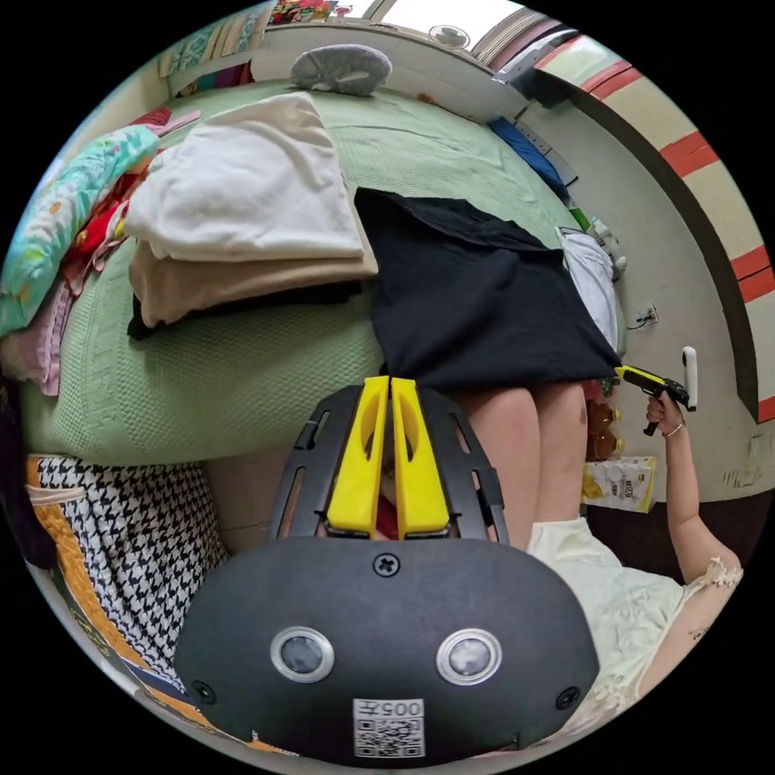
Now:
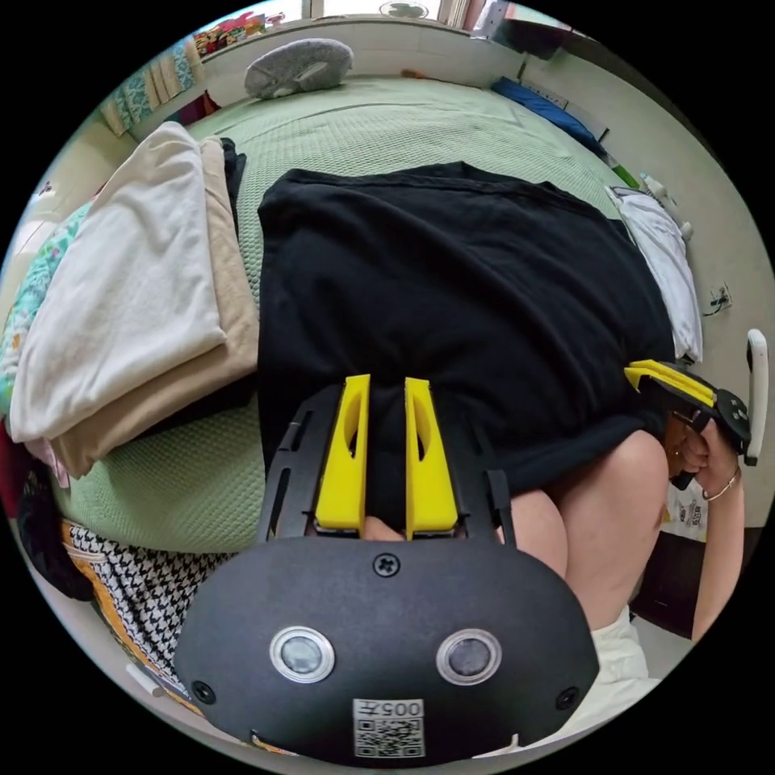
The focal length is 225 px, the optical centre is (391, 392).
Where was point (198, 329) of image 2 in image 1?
[353, 244]
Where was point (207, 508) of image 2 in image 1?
[290, 376]
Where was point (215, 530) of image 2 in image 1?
[289, 401]
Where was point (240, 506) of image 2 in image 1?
[324, 373]
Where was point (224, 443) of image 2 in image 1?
[321, 325]
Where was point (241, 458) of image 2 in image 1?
[334, 336]
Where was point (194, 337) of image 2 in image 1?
[349, 245]
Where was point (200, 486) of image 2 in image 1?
[290, 356]
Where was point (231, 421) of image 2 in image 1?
[329, 312]
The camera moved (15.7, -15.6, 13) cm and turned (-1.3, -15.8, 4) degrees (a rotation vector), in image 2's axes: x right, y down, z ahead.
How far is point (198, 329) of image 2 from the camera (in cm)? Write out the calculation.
Same point in image 1: (353, 244)
Lens distortion: too large to triangulate
Depth ≈ 13.4 cm
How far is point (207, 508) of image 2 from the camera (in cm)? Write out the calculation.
Same point in image 1: (290, 376)
Lens distortion: too large to triangulate
Depth ≈ 18.8 cm
